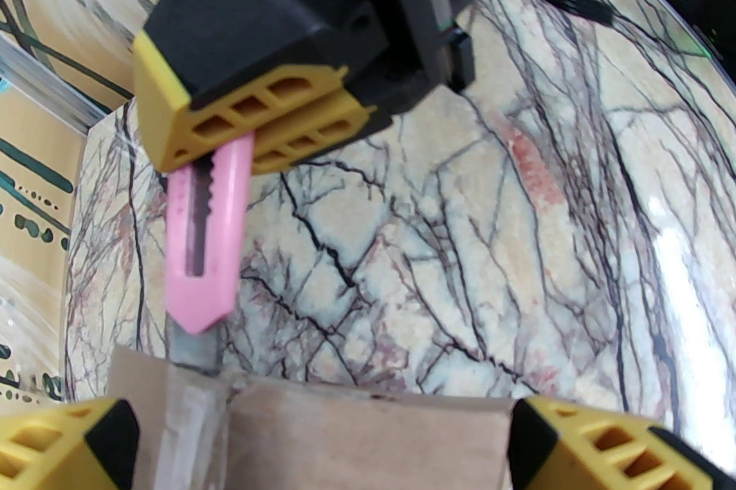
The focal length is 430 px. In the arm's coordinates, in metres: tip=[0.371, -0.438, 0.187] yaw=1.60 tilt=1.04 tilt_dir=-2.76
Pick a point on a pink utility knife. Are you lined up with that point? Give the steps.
Pink utility knife: at (204, 247)
Where the gripper would land if lowered vertically: (448, 406)
Error right in the picture ~ -0.032 m
Error up in the picture ~ 0.048 m
Picture right, in the arm's axes = (cos(yaw), sin(yaw)) = (cos(1.60), sin(1.60)) = (-0.029, 1.000)
Picture up, in the arm's axes = (-sin(yaw), cos(yaw)) = (-1.000, -0.029)
Move = error right * picture right + error up * picture up = -0.032 * (-0.029, 1.000) + 0.048 * (-1.000, -0.029) = (-0.047, -0.033) m
Target = tip + move = (0.371, -0.438) + (-0.047, -0.033) = (0.324, -0.471) m
Distance to move = sqrt((-0.047)**2 + (-0.033)**2) = 0.057 m
Lined up (within 0.02 m)? 0.057 >= 0.02, so no
